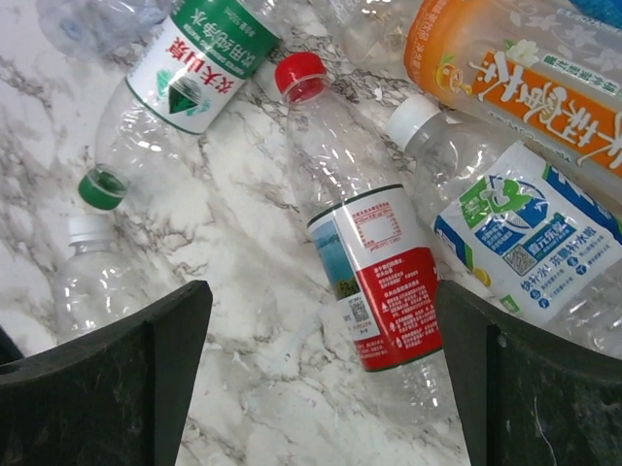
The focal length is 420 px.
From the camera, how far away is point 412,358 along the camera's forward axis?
21.3 centimetres

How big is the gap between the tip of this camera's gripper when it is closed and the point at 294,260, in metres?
0.162

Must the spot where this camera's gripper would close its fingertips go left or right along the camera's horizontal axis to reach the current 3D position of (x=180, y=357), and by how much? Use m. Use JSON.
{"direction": "left", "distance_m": 0.041}

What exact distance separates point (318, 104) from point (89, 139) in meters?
0.234

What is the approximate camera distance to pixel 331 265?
0.237 m

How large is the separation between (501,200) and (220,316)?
9.22 inches

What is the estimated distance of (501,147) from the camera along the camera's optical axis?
0.193 metres

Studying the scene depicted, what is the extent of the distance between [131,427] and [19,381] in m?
0.034

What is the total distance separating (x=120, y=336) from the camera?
96mm

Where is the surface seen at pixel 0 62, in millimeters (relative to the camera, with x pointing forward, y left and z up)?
(451, 317, 175)

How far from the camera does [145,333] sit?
0.334 ft

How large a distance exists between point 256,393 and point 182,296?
0.226 m

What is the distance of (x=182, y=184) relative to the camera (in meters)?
0.354

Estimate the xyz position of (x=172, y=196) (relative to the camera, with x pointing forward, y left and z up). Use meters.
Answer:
(0.358, 0.114, 0.030)

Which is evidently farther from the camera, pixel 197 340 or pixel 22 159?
pixel 22 159

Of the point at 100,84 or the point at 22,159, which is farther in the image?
the point at 22,159

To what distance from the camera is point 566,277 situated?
0.180 meters

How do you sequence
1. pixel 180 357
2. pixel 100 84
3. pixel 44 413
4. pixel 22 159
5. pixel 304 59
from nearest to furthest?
pixel 44 413 → pixel 180 357 → pixel 304 59 → pixel 100 84 → pixel 22 159

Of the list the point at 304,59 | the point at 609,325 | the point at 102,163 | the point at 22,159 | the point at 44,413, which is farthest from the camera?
the point at 22,159

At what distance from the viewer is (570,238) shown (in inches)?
7.06

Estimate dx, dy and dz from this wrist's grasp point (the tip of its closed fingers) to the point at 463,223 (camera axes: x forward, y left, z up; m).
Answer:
(0.051, -0.071, 0.024)

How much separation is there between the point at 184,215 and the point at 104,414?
281 millimetres

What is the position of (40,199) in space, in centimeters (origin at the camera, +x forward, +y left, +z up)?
(42.9, 26.5, 3.3)

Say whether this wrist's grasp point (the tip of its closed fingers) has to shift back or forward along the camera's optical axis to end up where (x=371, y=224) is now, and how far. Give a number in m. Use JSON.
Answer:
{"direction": "forward", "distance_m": 0.074}

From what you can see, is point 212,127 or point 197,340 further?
point 212,127

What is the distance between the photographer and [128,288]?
37.8cm

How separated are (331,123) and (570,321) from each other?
0.627 feet
